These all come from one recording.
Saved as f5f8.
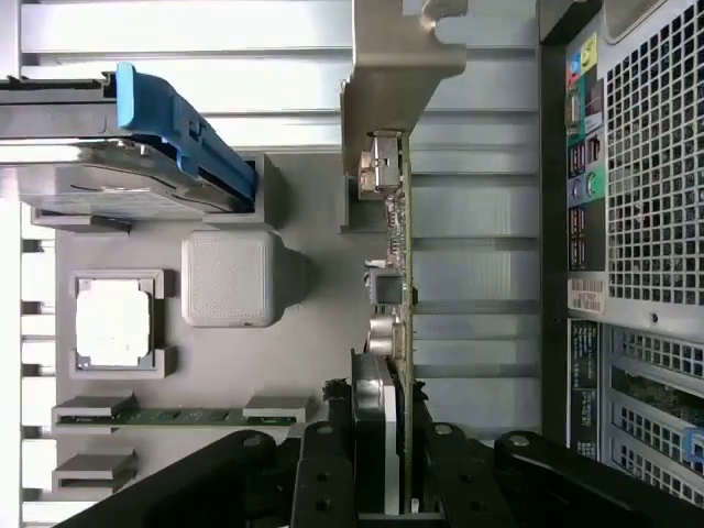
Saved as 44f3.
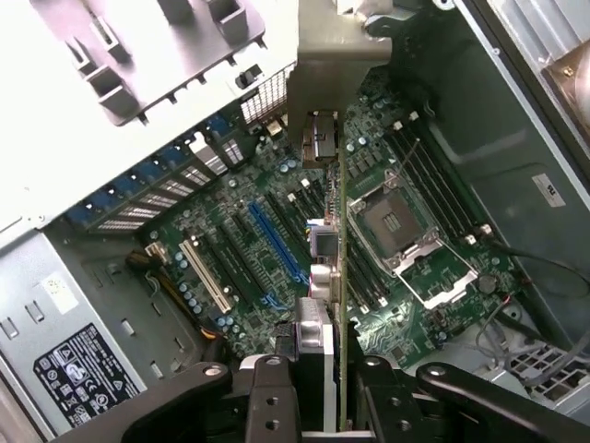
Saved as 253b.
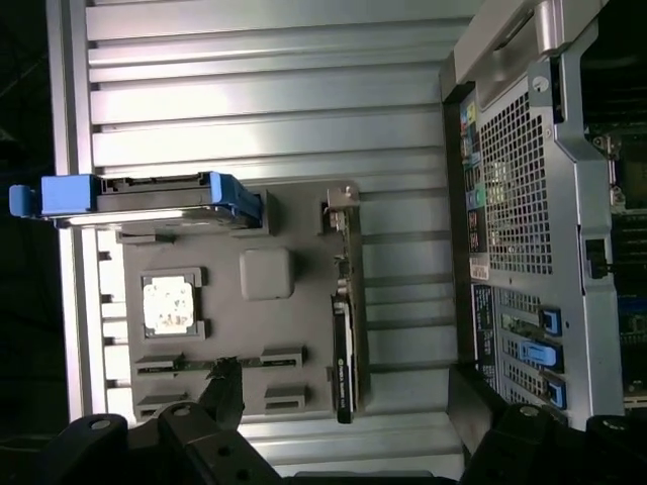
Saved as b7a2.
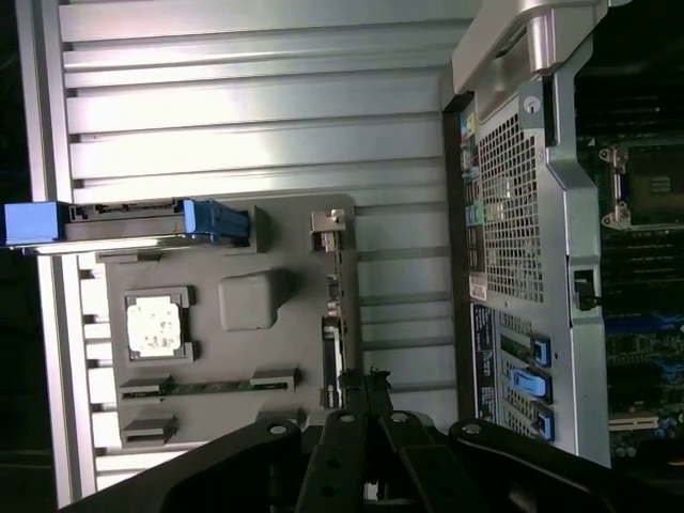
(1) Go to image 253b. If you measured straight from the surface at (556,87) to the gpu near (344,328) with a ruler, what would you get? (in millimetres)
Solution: 198
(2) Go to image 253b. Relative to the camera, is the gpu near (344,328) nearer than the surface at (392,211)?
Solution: yes
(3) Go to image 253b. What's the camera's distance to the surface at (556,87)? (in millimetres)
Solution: 217
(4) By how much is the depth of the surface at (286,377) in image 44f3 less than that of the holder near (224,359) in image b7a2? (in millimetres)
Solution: 269
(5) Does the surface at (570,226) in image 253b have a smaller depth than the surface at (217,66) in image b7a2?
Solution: yes
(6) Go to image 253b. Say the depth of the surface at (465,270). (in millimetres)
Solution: 350
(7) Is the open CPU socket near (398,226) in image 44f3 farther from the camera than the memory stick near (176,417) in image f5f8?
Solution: yes
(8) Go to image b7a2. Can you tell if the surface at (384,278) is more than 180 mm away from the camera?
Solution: yes
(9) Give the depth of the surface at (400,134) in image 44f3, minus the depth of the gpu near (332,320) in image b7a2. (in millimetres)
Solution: 86
